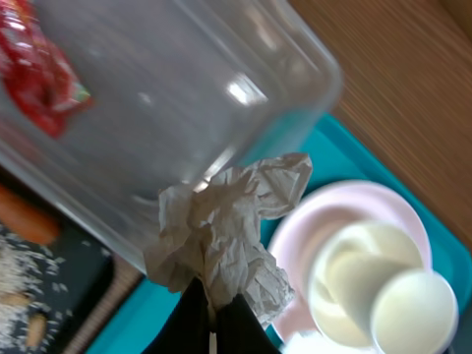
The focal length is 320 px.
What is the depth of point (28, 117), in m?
0.247
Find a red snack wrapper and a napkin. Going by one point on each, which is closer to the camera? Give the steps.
Red snack wrapper: at (48, 92), depth ~ 24.3 cm
Napkin: at (218, 237), depth ~ 9.3 cm
Comparison: 9.3 < 24.3
Answer: napkin
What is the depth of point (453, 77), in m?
0.352
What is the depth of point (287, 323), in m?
0.313
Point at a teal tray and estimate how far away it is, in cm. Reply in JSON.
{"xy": [343, 160], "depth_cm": 32.6}
